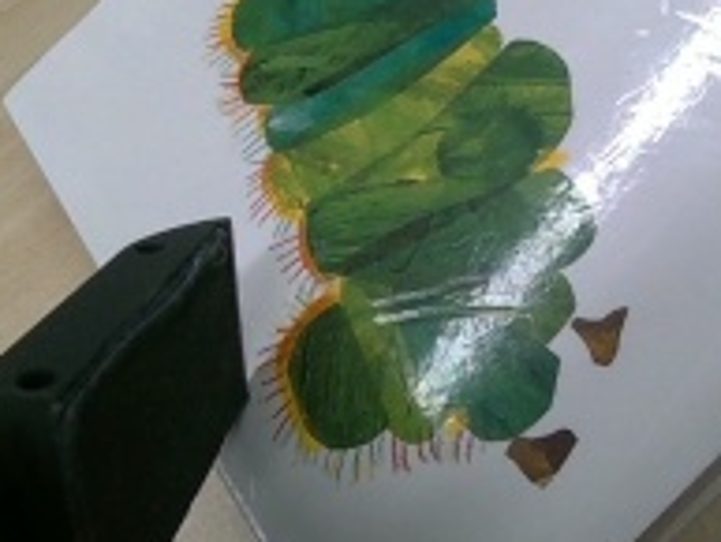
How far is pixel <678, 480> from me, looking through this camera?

Somewhere near 7.3 cm.

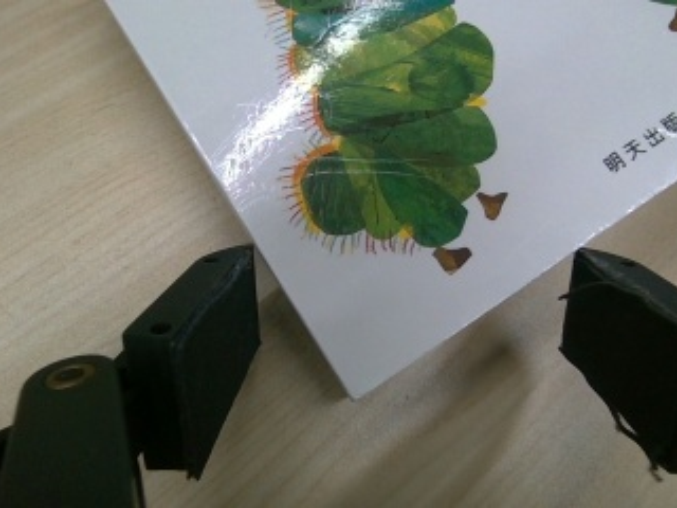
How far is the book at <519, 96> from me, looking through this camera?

Somewhere near 10.1 cm.

